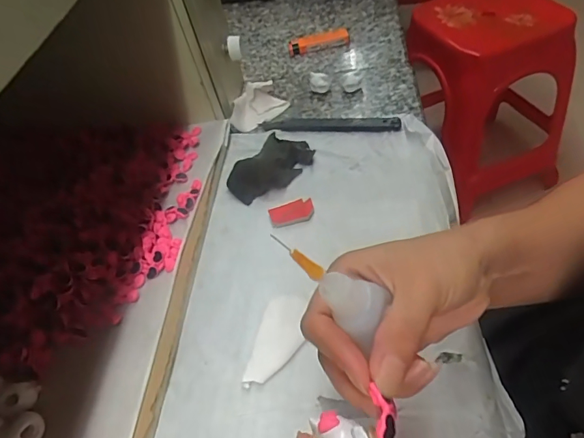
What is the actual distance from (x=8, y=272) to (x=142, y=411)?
17.2 centimetres

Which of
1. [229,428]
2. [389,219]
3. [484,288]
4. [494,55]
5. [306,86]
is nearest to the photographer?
[484,288]

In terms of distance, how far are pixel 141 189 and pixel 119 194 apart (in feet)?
0.064

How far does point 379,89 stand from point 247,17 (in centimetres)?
29.4

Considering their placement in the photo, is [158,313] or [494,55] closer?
[158,313]

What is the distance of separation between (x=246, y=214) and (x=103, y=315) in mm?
147

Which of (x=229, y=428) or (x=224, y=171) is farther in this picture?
(x=224, y=171)

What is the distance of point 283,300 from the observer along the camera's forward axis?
1.077 feet

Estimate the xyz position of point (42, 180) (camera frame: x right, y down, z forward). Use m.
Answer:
(-0.240, -0.037, 0.424)

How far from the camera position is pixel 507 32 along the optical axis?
1.061 m

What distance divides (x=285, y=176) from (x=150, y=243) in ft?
0.459

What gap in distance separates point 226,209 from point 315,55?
0.284 m

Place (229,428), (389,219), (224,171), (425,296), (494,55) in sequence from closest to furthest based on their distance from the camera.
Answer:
(425,296), (229,428), (389,219), (224,171), (494,55)

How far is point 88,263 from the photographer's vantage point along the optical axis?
34.7 cm

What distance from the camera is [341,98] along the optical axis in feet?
1.650

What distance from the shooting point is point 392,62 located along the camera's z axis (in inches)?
21.59

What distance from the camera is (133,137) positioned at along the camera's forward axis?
0.480 metres

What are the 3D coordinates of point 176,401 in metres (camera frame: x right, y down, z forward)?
(-0.079, 0.124, 0.301)

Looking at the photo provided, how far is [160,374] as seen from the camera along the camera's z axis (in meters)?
0.299

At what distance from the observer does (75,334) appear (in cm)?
32.8

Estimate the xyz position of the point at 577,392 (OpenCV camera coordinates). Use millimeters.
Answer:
(153, 93, 236)

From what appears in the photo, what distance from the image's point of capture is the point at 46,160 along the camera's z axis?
446mm
